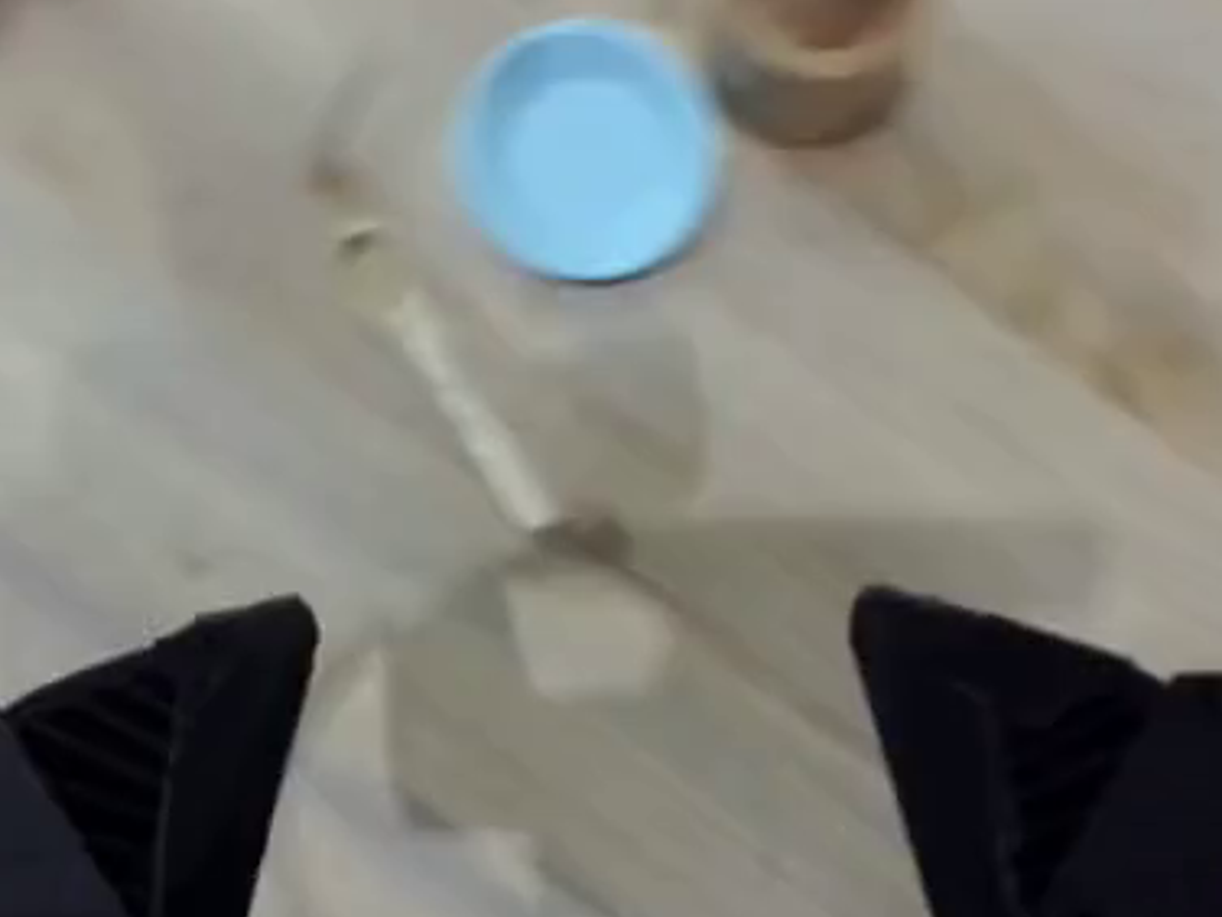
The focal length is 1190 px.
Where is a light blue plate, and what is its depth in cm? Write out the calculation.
Position in the image: (583, 144)
Edges: (456, 151), (719, 151)
Size in pixels = 719 - 456 = 263 px
Real size ≈ 8.0 cm
Depth = focal length · real size / size in pixels = 1190 · 8.0 / 263 = 36.2 cm
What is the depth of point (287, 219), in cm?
37.4
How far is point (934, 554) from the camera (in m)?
0.374
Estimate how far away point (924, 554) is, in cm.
37.4
